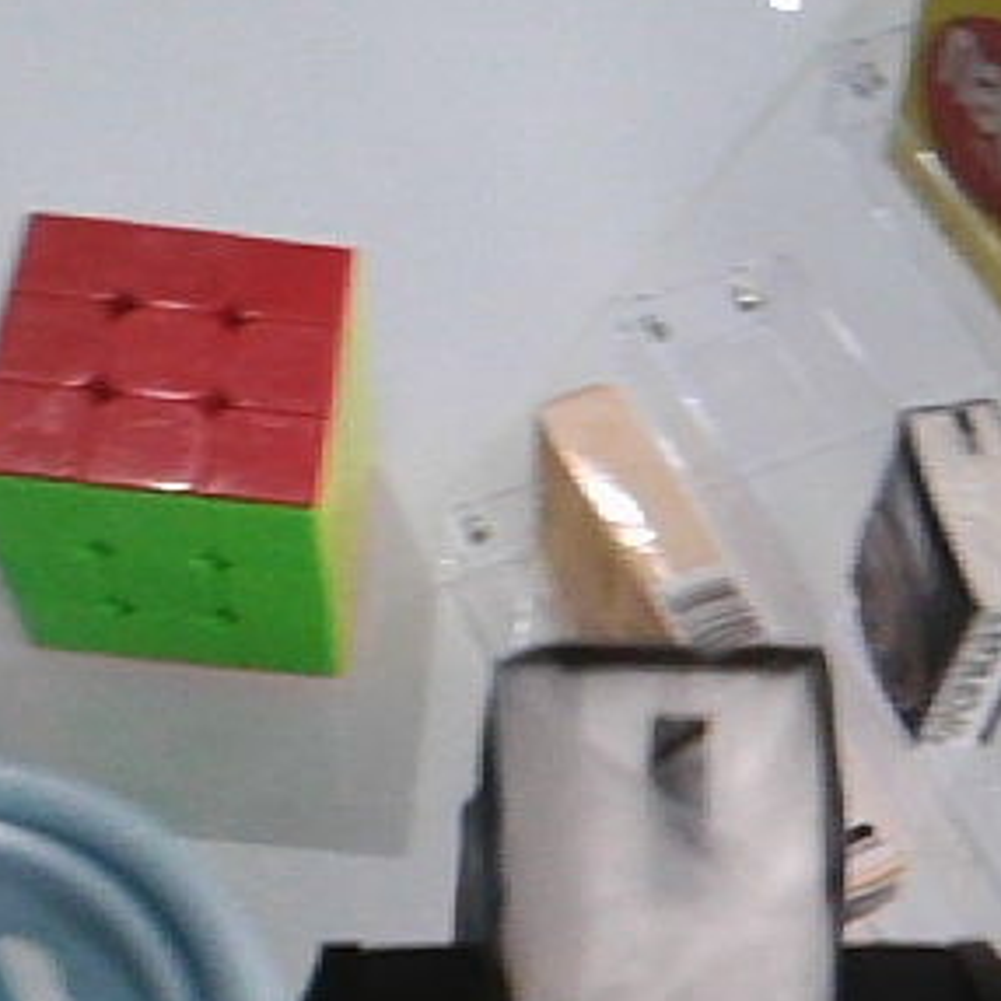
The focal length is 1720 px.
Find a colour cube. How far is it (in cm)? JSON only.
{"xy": [166, 439], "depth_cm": 43.0}
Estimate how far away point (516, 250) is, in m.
0.595
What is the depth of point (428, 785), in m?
0.490
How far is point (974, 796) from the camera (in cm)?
50.8
